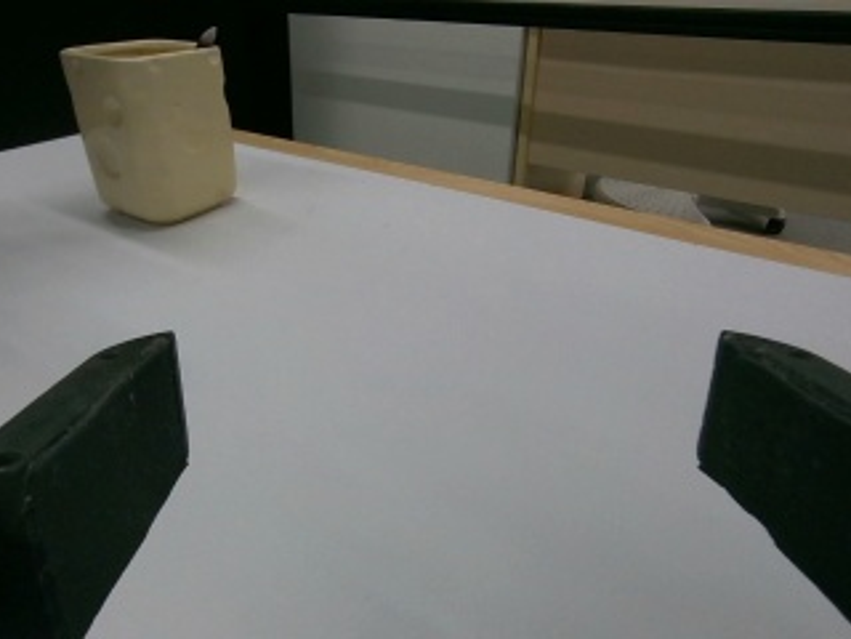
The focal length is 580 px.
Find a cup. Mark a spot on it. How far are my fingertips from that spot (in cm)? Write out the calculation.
Where the fingertips would meet: pixel (438, 352), depth ≈ 11.2 cm
Cup: pixel (144, 83), depth ≈ 35.3 cm
Forward = object depth - fingertip depth = 35.3 - 11.2 = 24.1 cm
Right of the fingertips ≈ -16.1 cm
Down from the fingertips ≈ -15.1 cm
Total distance = sqrt(forward^2 + right^2 + down^2) = sqrt(24.1^2 + (-16.1)^2 + (-15.1)^2) = 32.7 cm
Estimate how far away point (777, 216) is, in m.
1.879
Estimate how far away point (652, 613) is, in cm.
16.3
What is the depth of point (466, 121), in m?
1.567
